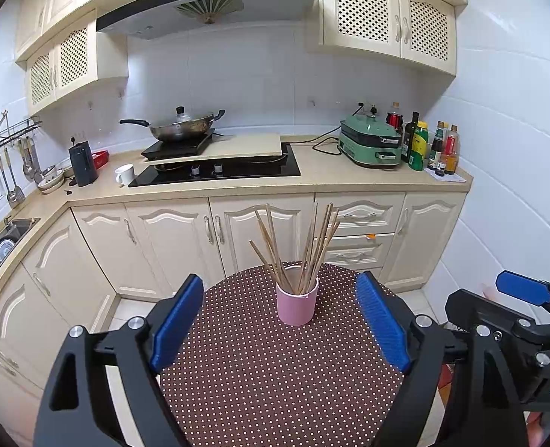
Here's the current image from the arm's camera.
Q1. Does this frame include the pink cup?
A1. Yes

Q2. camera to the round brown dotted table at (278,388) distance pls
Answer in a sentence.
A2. The depth at the round brown dotted table at (278,388) is 34.3 centimeters.

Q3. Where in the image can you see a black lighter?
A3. The camera can't see the black lighter from here.

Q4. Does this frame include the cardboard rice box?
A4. No

